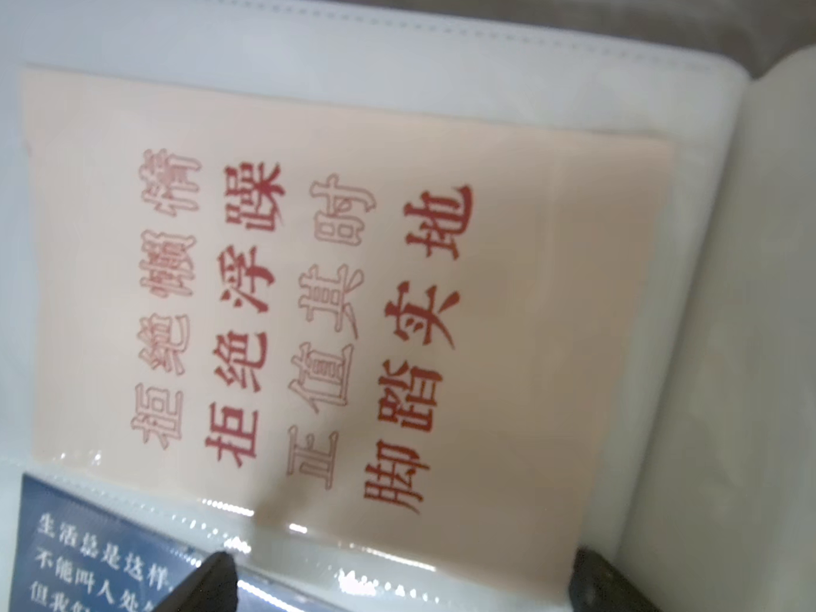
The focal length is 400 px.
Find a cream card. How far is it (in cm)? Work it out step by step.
Location: (338, 304)
Edges: (40, 301), (622, 367)
Apparent span = sqrt((622 - 40)^2 + (367 - 301)^2) = 586 px
True span: about 13.5 cm
Distance = focal length * true span / apparent span = 400 * 13.5 / 586 = 9.2 cm
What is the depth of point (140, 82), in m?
0.086
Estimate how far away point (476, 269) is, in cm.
8.1
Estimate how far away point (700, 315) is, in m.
0.077
